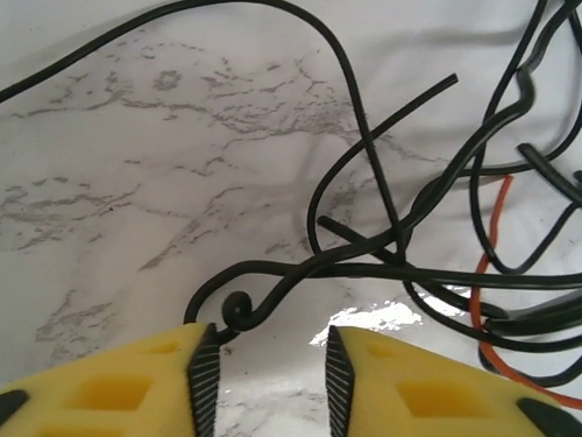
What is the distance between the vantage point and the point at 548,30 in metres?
0.11

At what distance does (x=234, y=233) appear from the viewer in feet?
0.34

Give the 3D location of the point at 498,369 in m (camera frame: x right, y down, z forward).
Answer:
(0.056, 0.041, 0.125)

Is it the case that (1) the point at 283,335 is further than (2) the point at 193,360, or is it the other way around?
(1) the point at 283,335

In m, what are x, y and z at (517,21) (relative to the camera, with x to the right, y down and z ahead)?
(0.054, -0.047, 0.110)

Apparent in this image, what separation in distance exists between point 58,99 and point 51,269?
36 mm

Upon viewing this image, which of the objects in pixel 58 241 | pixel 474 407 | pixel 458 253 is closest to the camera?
pixel 474 407

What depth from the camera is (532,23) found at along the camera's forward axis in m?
0.11

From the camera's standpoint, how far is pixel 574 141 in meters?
0.12

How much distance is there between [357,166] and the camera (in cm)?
10.7

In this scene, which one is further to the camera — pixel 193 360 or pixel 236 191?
pixel 236 191

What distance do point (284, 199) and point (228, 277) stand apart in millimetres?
22

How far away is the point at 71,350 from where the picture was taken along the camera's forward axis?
100mm

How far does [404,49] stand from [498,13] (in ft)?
0.08

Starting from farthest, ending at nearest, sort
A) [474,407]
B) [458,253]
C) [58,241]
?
1. [458,253]
2. [58,241]
3. [474,407]

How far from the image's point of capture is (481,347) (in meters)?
0.12

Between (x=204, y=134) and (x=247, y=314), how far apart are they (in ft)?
0.14

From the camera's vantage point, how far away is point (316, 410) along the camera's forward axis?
0.12 m

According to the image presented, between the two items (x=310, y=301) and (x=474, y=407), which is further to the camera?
(x=310, y=301)

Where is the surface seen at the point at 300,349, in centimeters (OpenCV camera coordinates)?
(0.2, 3.2, 11.3)

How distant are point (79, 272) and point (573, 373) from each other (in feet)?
0.44

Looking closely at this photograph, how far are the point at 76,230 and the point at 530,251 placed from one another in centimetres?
11.4

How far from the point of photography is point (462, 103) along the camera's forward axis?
0.11 metres
